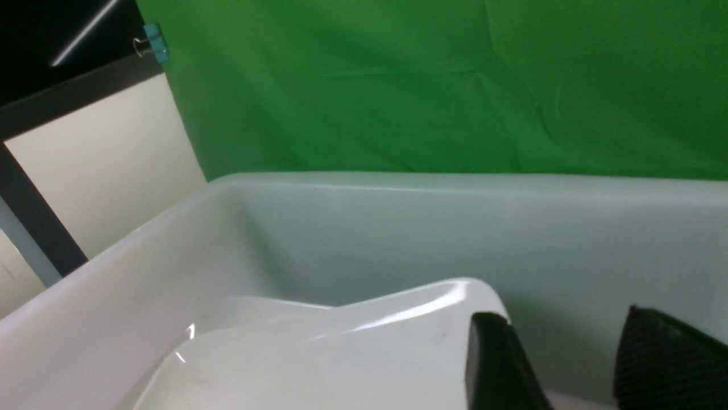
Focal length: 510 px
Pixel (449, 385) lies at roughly 10.2 in from the camera.
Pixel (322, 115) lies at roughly 14.6 in from the camera.
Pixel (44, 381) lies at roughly 13.0 in from the camera.
